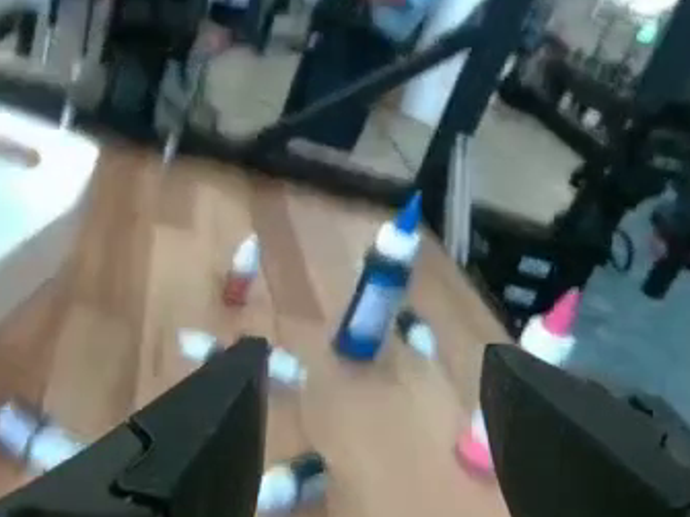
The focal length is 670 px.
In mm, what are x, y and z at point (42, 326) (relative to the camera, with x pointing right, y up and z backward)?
(-180, -40, -390)

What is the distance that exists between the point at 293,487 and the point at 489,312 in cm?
37.7

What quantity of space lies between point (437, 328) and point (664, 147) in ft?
1.552

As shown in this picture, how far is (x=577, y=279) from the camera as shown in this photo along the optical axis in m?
0.973

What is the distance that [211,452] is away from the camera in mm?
69

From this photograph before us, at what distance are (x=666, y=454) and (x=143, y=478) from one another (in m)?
0.053

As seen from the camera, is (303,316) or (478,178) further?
(478,178)

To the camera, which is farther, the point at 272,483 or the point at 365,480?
the point at 365,480

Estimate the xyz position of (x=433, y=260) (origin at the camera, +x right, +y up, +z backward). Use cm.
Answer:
(9.7, -0.2, -74.1)

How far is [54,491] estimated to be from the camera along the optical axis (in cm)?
5.8

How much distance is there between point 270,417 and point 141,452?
1.099 feet

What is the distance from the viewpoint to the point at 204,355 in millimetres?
407

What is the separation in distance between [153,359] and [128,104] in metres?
0.393

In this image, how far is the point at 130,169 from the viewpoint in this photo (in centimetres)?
65.8

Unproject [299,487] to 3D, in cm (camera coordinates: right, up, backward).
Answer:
(-2.3, -11.4, -33.2)

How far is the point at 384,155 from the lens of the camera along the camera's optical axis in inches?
32.94

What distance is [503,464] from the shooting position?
9.8cm

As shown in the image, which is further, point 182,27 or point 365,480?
point 182,27

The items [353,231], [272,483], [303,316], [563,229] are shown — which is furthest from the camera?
[563,229]

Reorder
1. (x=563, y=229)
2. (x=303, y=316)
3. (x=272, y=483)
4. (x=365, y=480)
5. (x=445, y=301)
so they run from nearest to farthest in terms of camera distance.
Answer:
(x=272, y=483), (x=365, y=480), (x=303, y=316), (x=445, y=301), (x=563, y=229)

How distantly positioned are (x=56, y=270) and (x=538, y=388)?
1.351ft

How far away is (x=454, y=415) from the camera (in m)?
0.467

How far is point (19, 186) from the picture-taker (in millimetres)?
447
